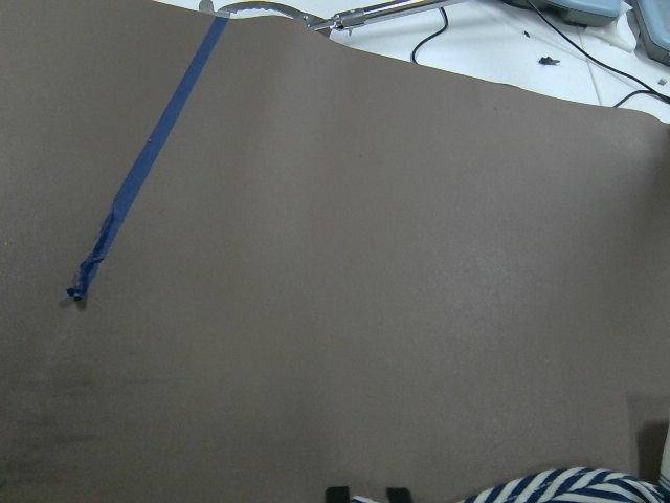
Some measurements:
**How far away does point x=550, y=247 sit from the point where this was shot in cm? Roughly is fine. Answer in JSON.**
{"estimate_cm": 29}

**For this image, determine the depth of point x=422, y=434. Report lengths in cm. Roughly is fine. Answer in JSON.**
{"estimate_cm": 21}

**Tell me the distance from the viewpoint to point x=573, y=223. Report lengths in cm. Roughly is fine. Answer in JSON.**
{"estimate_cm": 31}

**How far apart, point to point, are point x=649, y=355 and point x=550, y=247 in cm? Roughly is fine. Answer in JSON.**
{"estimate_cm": 8}

